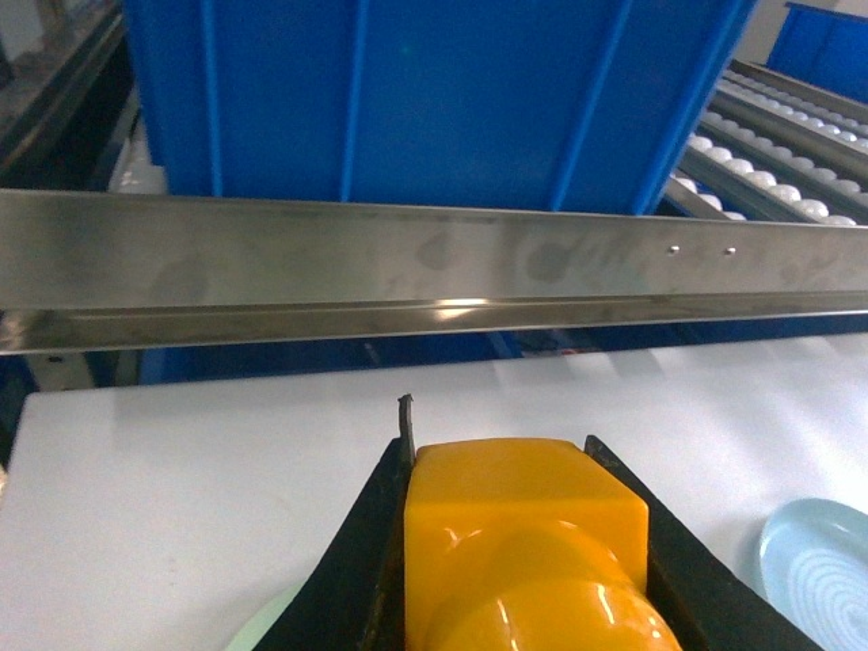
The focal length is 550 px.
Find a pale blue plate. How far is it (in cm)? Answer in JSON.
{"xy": [815, 539], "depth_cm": 44.1}
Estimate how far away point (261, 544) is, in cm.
34.1
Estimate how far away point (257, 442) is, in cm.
38.9
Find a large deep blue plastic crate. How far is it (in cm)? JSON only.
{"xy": [544, 105], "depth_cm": 30.9}
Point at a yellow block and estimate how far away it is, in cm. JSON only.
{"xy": [525, 539], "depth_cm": 6.7}
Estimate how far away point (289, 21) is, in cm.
24.8
